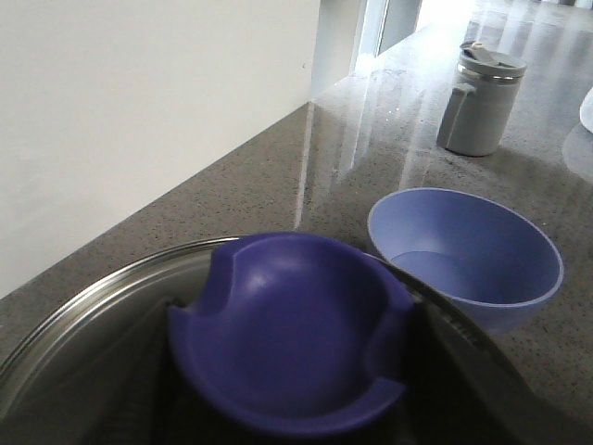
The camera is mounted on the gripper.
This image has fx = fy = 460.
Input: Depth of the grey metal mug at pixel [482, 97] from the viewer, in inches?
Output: I'd estimate 23.1 inches.
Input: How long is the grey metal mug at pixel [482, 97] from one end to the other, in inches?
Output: I'd put the grey metal mug at pixel [482, 97] at 5.7 inches.
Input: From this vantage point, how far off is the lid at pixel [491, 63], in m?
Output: I'd estimate 0.593 metres.
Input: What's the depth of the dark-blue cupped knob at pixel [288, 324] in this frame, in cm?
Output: The camera is 11.5 centimetres from the dark-blue cupped knob at pixel [288, 324].
